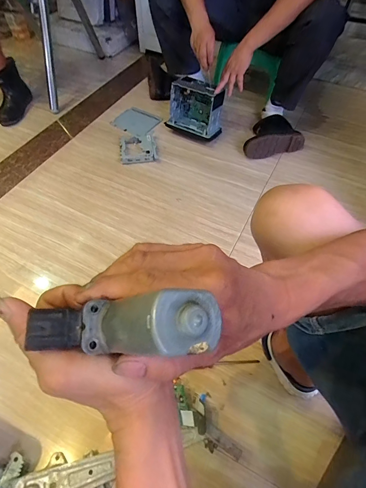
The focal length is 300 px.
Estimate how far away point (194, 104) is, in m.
1.06
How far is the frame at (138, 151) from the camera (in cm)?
111.0
